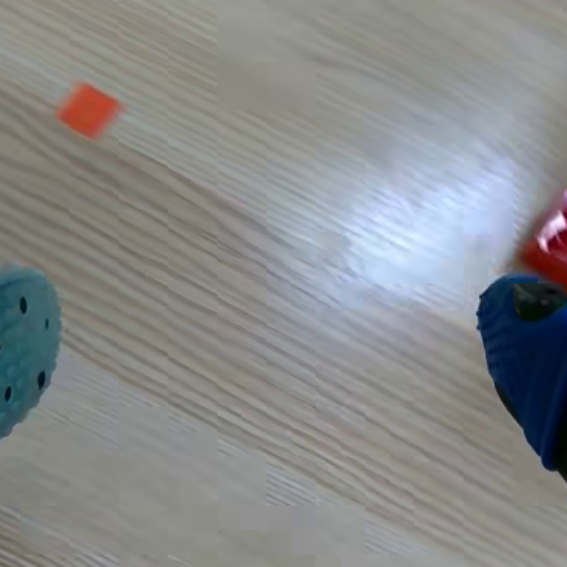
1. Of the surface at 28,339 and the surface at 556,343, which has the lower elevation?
the surface at 28,339
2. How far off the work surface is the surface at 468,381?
about 0.0 inches
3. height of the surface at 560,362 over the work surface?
about 5.9 inches
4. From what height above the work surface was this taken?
about 9.4 inches
